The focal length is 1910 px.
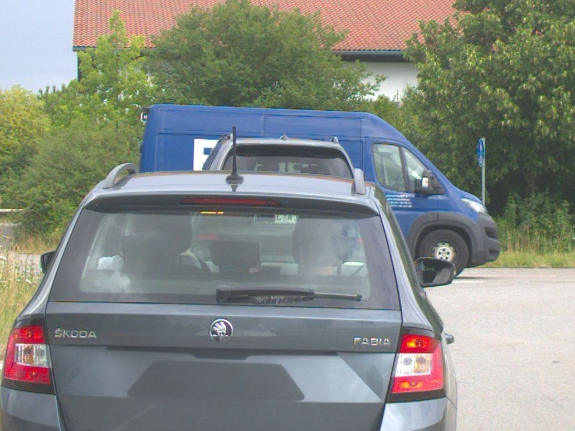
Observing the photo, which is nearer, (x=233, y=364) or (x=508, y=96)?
(x=233, y=364)

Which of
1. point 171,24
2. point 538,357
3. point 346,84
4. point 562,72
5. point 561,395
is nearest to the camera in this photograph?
point 561,395

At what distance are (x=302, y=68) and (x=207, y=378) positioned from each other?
46.8m

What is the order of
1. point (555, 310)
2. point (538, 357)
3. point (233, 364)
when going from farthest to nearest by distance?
point (555, 310)
point (538, 357)
point (233, 364)

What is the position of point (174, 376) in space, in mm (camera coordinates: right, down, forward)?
(-362, 512, 6147)

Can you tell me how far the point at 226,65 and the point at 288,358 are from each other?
4592 centimetres

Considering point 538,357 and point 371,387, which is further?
point 538,357

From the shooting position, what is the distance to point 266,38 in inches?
2082

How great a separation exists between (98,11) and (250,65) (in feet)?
50.9

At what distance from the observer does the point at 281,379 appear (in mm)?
6231

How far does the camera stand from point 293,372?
20.4ft

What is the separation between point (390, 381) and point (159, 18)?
197 feet

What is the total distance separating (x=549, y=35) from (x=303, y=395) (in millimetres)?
39639

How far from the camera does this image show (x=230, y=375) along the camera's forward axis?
614 cm

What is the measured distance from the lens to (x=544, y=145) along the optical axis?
46002mm

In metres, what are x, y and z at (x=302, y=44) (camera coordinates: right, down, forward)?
(0.42, -4.69, 52.55)

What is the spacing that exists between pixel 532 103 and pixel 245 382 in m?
39.5

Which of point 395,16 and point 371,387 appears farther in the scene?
point 395,16

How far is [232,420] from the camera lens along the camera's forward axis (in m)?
6.07

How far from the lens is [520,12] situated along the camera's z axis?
4757cm

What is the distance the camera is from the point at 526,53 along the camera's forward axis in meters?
44.8

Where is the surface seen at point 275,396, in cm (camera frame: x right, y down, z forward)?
(-4, 57, 610)

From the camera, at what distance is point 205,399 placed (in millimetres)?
6085
